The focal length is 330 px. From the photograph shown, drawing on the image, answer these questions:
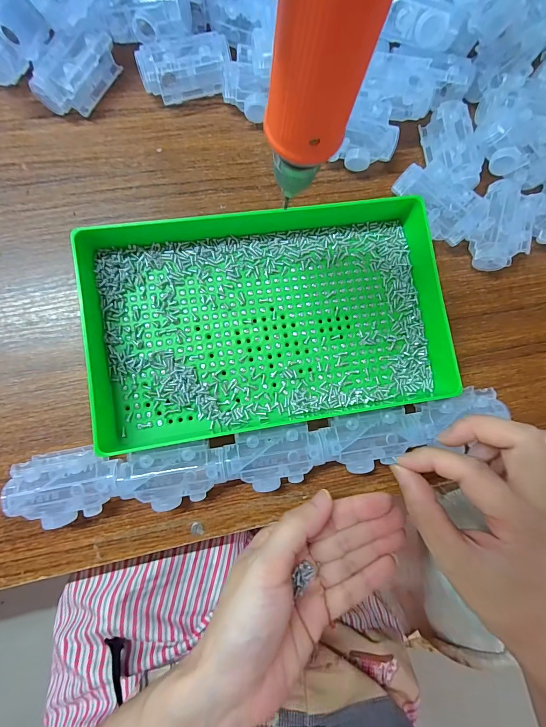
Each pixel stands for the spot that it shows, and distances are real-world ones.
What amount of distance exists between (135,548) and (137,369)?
127 millimetres

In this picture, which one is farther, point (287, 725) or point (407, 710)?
point (407, 710)

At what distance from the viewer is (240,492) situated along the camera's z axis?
0.250 m

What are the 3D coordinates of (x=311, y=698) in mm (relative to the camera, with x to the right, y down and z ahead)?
(32, 280, 279)

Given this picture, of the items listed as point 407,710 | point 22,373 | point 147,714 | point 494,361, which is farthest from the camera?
point 407,710

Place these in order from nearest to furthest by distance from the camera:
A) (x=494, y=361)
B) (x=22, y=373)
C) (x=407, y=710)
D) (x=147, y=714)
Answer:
(x=147, y=714) → (x=22, y=373) → (x=494, y=361) → (x=407, y=710)

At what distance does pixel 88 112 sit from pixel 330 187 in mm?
198

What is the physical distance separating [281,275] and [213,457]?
0.466 feet

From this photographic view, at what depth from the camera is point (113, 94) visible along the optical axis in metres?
0.266

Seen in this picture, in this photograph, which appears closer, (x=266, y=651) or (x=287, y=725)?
(x=266, y=651)

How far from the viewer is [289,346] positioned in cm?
25.1

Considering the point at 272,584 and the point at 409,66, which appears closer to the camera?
the point at 272,584

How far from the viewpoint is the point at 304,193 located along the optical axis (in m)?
0.275

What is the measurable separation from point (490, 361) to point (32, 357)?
35.6 centimetres

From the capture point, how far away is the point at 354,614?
1.107ft

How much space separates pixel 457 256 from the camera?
28.3 centimetres

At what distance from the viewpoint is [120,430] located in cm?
23.2

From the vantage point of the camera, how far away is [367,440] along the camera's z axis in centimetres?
23.6

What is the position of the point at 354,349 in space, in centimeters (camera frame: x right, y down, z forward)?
(6.2, -1.0, 25.5)

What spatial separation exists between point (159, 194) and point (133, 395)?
0.159m

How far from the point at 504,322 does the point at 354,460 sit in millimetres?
178

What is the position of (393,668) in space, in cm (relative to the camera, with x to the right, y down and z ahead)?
(11.5, 29.2, 31.9)

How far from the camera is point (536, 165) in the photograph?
272 millimetres
